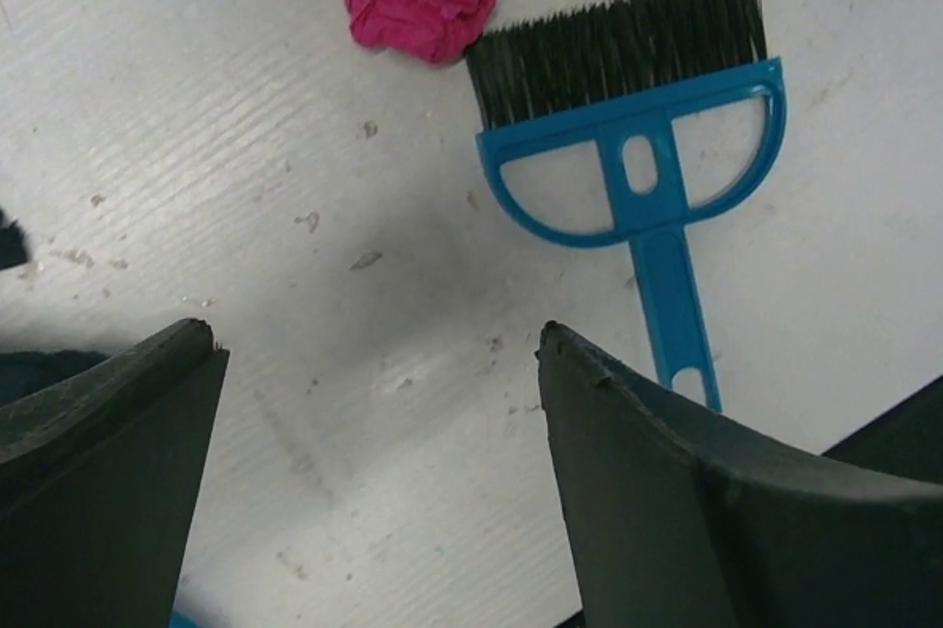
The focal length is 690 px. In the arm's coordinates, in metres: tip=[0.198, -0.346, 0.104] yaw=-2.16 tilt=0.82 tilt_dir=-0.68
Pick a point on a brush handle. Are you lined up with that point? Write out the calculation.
Brush handle: pixel (670, 298)
Where the gripper would land, going straight down: (360, 286)
Offset right in the image ≈ 0.112 m
Offset up in the image ≈ -0.005 m
Image right, in the arm's axes = (cos(yaw), sin(yaw)) = (cos(-2.16), sin(-2.16)) = (-0.556, -0.831)
Image up, in the arm's axes = (-sin(yaw), cos(yaw)) = (0.831, -0.556)
Move = offset right * image right + offset up * image up = 0.112 * (-0.556, -0.831) + (-0.005) * (0.831, -0.556) = (-0.066, -0.090) m
Goal = tip + move = (0.198, -0.346) + (-0.066, -0.090) = (0.132, -0.436) m
Length of the move = sqrt((-0.066)^2 + (-0.090)^2) = 0.112 m
Lined up (within 0.02 m)? 0.112 >= 0.02, so no
